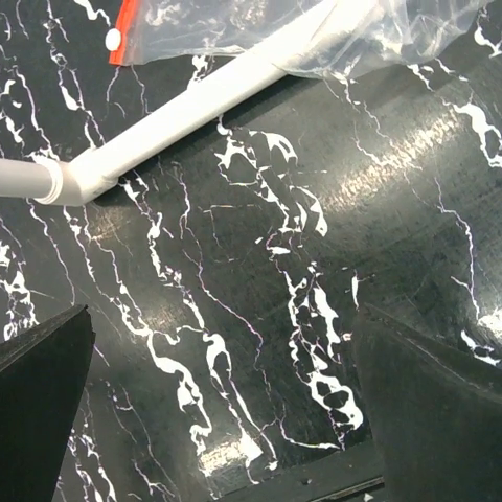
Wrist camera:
Query: How far forward until the jaws are level with the bag at pixel x=335, y=39? Use cm. A rough figure will do. Don't use digits.
Result: nineteen centimetres
Query: The bag at pixel x=335, y=39 sideways from the fingers: how far? Use cm. A rough figure will do. Don't use digits.
Result: right by seven centimetres
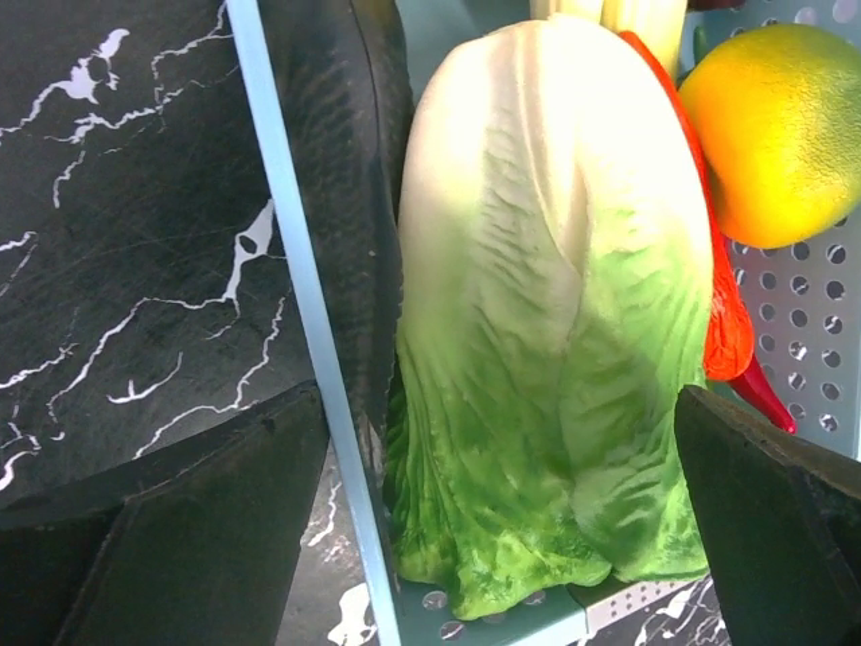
Query: How far forward until the jaws are level with the blue perforated plastic basket at pixel x=807, y=281? Use cm. A rough figure will do. Don't use digits.
Result: seven centimetres
Query: The blue perforated plastic basket at pixel x=807, y=281 sideways from the fingers: how far? Use cm. A rough figure will do. Don't use digits.
Result: right by twelve centimetres
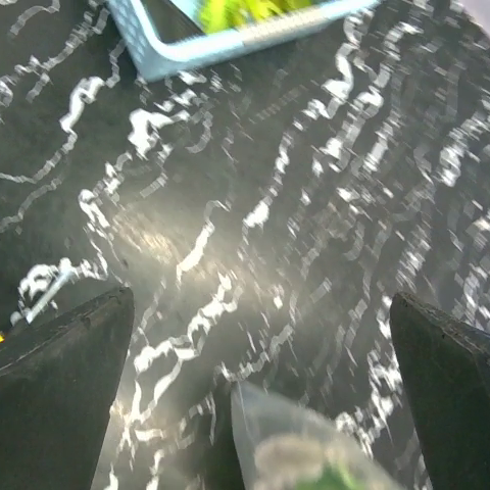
Query: How far forward until the jaws are level with the blue perforated plastic basket at pixel x=161, y=58? Use cm. A rough figure will do. Don't use digits.
Result: twenty-three centimetres
Query: The blue perforated plastic basket at pixel x=161, y=58 sideways from the fingers: how far? Use cm. A rough figure will do. Don't use digits.
Result: left by eight centimetres
